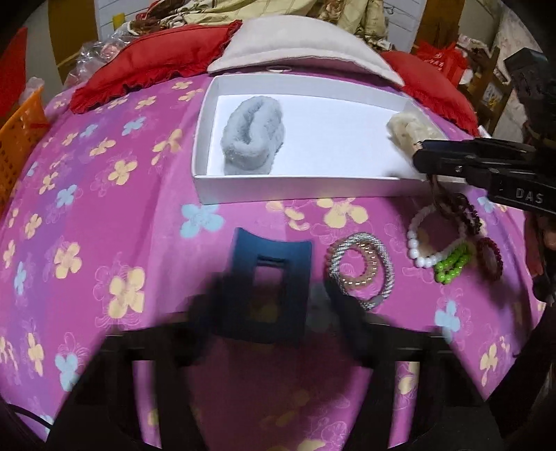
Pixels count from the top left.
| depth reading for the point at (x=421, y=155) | 12.5 cm |
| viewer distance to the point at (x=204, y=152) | 18.0 cm |
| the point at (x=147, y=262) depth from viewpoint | 13.6 cm |
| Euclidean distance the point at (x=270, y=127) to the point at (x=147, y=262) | 14.4 cm |
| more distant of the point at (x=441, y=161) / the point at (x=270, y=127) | The point at (x=270, y=127) |
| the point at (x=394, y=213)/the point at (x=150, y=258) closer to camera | The point at (x=150, y=258) |
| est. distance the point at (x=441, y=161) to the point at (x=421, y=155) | 1.7 cm |
